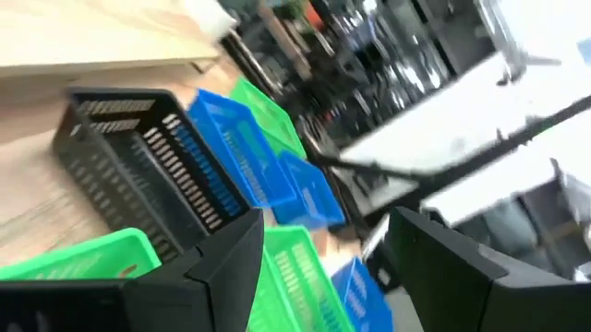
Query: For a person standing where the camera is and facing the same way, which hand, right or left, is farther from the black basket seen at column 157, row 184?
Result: right
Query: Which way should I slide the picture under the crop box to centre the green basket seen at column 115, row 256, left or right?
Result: right
